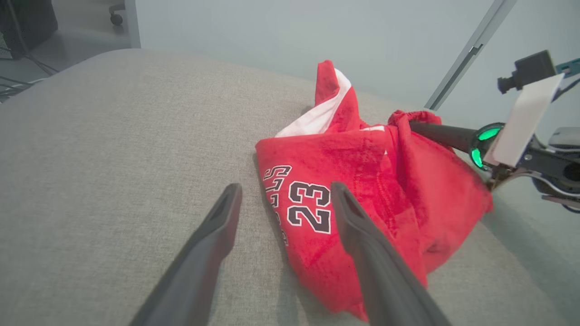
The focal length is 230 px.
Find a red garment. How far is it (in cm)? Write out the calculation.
Location: (446, 190)
Endpoints: (284, 129), (442, 263)
Apparent size = √((442 − 284)² + (263 − 129)²) = 207 px
Real size ≈ 16.2 cm
Distance = focal length × real size / apparent size = 230 × 16.2 / 207 = 18.0 cm
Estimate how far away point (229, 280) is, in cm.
13.8
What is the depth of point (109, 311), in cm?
11.4
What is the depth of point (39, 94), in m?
0.22
